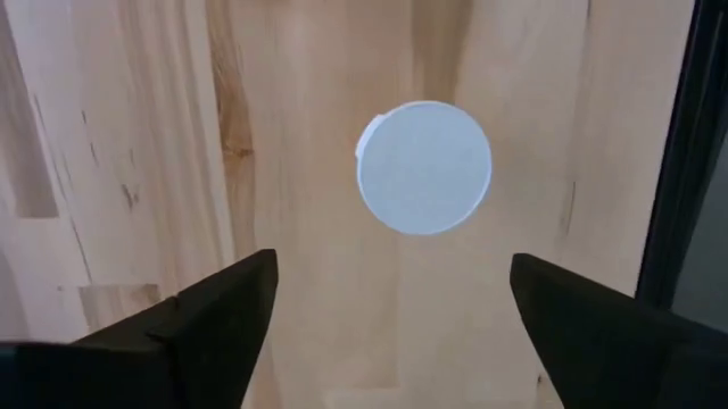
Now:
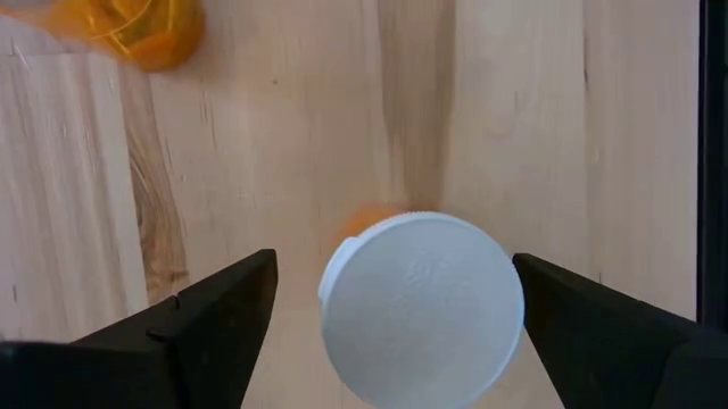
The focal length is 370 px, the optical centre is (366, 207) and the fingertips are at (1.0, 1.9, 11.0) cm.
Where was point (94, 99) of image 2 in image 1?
[185, 6]
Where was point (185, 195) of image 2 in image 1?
[253, 91]
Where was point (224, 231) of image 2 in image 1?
[282, 119]
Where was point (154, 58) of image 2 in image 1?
out of view
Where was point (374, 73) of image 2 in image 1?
out of view
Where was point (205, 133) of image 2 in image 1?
[268, 40]
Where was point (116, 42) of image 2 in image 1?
out of view
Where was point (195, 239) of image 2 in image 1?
[259, 125]
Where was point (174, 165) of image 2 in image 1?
[245, 65]
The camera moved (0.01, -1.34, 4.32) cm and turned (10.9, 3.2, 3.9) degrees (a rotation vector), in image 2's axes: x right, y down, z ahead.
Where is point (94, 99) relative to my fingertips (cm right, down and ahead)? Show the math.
Match in image 1: (185, 6)
Lens distortion: small
With the camera's turn undone = (185, 6) rotated by (-10.9, -3.2, -3.9) degrees = (163, 98)
Parallax in x = 163 − 94 = 69 px
Pixels from centre = 163 − 366 = -203 px
Depth = (focal length × move right − pixels from centre × move ahead) ÷ parallax = (370 × 0.01 − (-203) × 4.32) ÷ 69 = (3.7 − (-876.96)) ÷ 69 = 880.66 ÷ 69 = 12.8 cm
Right of the camera = (x − centre x) × depth ÷ focal length = (94 − 366) × 12.8 ÷ 370 = -9.4 cm
Down from the camera = (y − centre y) × depth ÷ focal length = (99 − 207) × 12.8 ÷ 370 = -3.7 cm
Offset = (right, down, depth) − fingertips = (-9.4, -3.7, 12.8) − (1.0, 1.9, 11.0) = (-10.4, -5.6, 1.8) cm
Would the fingertips close on that exact spot? no
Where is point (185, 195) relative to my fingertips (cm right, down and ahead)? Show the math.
Match in image 1: (253, 91)
Lens distortion: small
With the camera's turn undone = (253, 91) rotated by (-10.9, -3.2, -3.9) degrees = (230, 172)
Parallax in x = 230 − 185 = 45 px
Pixels from centre = 230 − 366 = -136 px
Depth = (focal length × move right − pixels from centre × move ahead) ÷ parallax = (370 × 0.01 − (-136) × 4.32) ÷ 45 = (3.7 − (-587.52)) ÷ 45 = 591.22 ÷ 45 = 13.1 cm
Right of the camera = (x − centre x) × depth ÷ focal length = (185 − 366) × 13.1 ÷ 370 = -6.4 cm
Down from the camera = (y − centre y) × depth ÷ focal length = (195 − 207) × 13.1 ÷ 370 = -0.4 cm
Offset = (right, down, depth) − fingertips = (-6.4, -0.4, 13.1) − (1.0, 1.9, 11.0) = (-7.4, -2.3, 2.1) cm
Would the fingertips close on that exact spot? no
